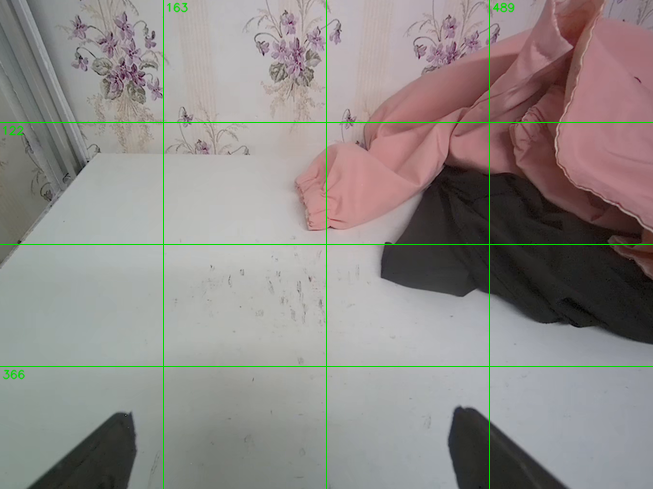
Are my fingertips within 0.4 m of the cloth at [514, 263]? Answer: yes
